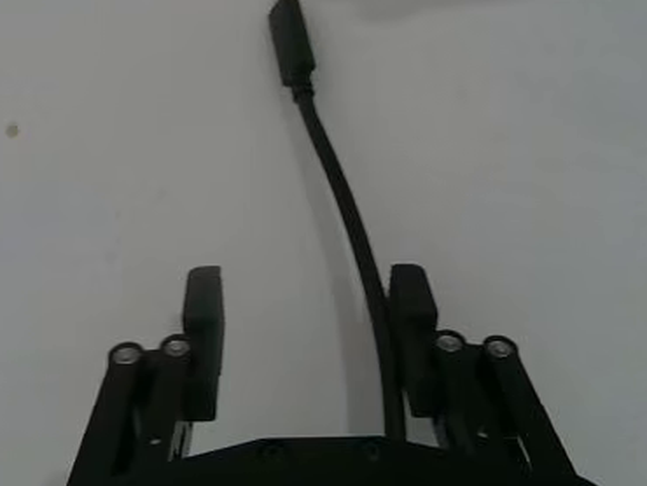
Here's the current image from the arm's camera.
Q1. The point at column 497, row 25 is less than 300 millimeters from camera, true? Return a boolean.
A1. True

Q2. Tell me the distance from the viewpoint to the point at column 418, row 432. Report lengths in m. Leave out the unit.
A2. 0.167

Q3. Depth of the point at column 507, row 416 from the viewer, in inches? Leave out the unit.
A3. 5.2

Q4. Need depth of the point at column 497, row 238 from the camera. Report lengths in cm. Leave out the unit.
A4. 17.3

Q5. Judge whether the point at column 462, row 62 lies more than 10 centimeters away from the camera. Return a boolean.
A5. True

